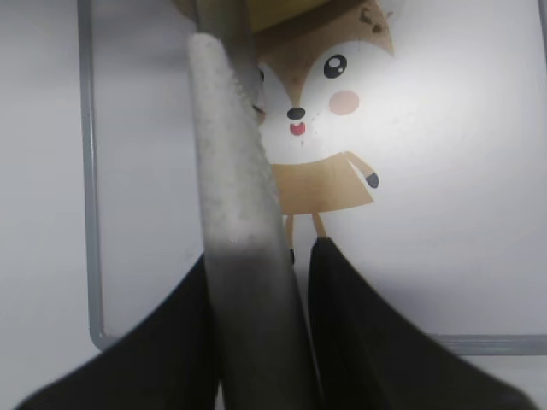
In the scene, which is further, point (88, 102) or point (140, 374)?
point (88, 102)

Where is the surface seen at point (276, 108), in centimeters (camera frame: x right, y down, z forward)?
(0.1, -3.8, 19.8)

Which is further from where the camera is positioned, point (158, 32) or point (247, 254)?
point (158, 32)

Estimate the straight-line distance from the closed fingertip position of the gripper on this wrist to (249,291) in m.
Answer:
0.03

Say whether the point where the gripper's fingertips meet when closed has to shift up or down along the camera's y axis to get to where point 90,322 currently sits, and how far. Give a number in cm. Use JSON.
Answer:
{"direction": "down", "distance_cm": 4.5}

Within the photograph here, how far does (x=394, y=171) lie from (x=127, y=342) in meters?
0.14

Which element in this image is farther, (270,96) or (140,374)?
(270,96)

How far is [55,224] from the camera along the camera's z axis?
232 mm

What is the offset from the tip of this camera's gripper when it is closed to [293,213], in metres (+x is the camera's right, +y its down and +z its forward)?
(0.010, -0.014, 0.073)

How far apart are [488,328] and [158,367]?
0.500 feet

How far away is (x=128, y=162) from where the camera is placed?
0.22 meters

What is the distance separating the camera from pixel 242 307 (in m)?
0.09

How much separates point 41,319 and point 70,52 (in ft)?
0.49

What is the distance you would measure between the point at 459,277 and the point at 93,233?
179 millimetres

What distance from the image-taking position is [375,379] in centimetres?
6.1

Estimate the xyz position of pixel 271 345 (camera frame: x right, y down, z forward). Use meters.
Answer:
(-0.001, 0.032, 0.086)

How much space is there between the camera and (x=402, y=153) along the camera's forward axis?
18.3 centimetres

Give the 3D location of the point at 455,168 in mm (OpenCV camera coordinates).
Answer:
(76, -8, 177)

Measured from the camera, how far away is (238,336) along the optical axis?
0.09 metres

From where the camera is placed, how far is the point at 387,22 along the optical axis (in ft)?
0.61

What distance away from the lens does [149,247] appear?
0.21 m

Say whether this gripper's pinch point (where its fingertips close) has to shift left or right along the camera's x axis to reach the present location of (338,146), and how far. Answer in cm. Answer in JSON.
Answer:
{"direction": "right", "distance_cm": 3.0}

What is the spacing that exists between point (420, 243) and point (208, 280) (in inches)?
4.55

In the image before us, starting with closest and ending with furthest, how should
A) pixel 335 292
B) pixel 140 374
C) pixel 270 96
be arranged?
pixel 140 374 < pixel 335 292 < pixel 270 96

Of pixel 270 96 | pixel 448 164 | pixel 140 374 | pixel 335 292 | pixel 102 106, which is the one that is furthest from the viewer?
pixel 102 106

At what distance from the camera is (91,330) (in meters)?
0.22

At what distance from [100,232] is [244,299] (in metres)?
0.16
